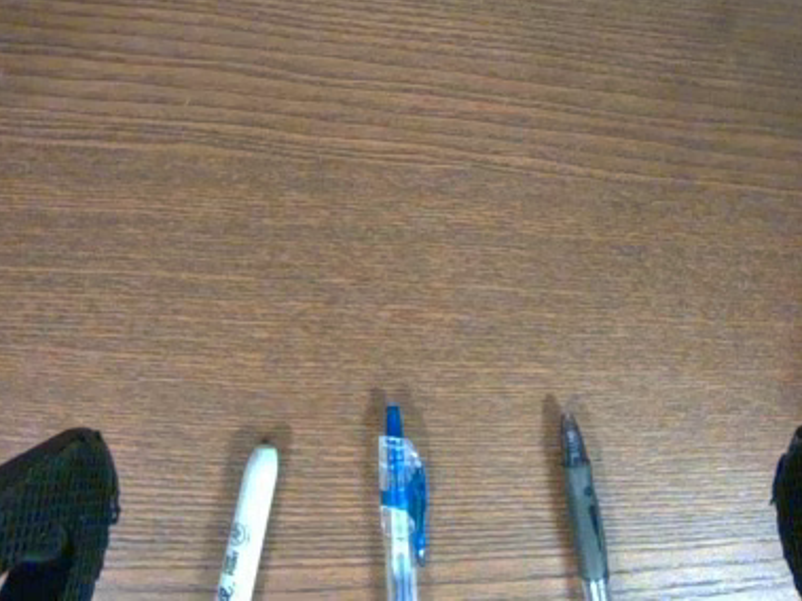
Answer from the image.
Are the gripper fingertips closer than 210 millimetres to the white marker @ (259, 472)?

yep

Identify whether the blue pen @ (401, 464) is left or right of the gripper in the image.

left

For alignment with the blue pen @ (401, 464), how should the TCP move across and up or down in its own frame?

1.9 centimetres to the left and 10.7 centimetres down

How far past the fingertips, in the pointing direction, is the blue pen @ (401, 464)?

10.5 centimetres

